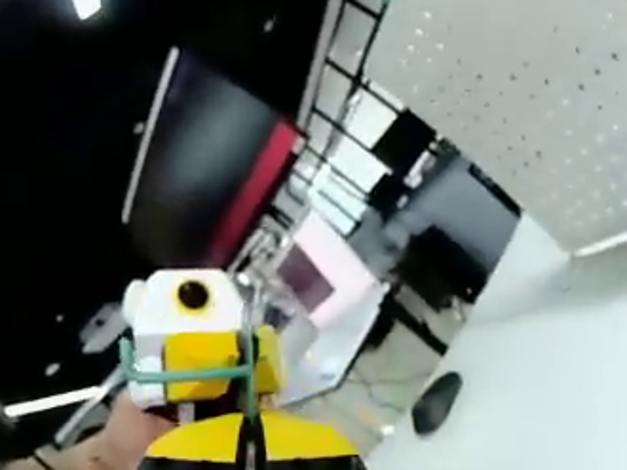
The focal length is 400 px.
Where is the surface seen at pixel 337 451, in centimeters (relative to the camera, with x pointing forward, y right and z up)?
(8.4, 0.7, -5.0)

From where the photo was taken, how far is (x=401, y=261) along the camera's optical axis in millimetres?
2881

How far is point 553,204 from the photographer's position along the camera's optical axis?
1.389 feet

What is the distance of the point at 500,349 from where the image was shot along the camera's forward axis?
0.490 metres

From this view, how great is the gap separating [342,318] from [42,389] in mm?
4631

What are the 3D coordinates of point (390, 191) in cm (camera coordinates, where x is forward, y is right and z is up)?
(310.0, 60.5, 33.5)

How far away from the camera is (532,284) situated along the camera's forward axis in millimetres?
526

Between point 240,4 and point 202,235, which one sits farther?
point 240,4

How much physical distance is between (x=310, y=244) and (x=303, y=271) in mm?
104

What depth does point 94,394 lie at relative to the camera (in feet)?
14.872

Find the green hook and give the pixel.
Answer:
[143, 373]

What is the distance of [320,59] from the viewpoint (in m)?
4.631

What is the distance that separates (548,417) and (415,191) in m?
2.630

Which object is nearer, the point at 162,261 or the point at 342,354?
the point at 342,354

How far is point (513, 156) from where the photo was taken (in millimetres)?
417

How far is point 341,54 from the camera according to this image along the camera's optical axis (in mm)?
4479

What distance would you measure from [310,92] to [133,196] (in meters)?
4.654

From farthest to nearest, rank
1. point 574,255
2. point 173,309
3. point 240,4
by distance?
point 240,4, point 574,255, point 173,309
